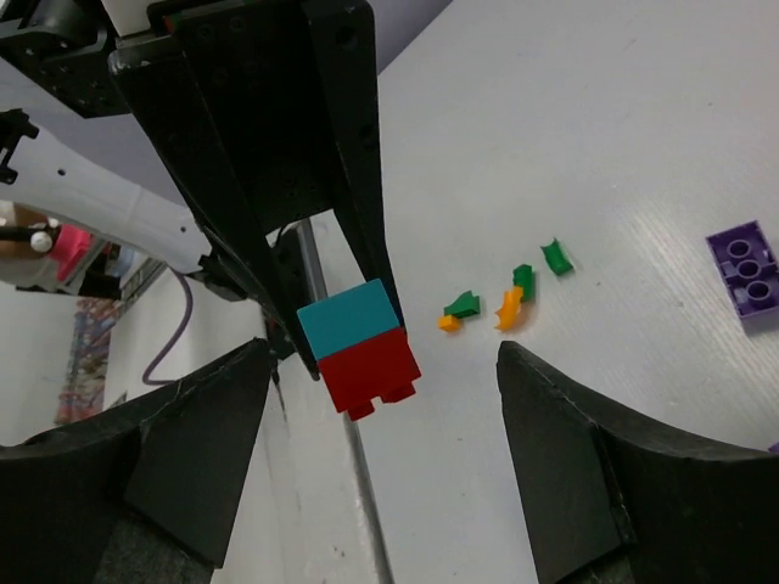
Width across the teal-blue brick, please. 18mm
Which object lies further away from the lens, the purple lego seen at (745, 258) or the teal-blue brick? The purple lego
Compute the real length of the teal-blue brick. 31mm
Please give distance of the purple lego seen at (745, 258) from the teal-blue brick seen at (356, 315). 289mm
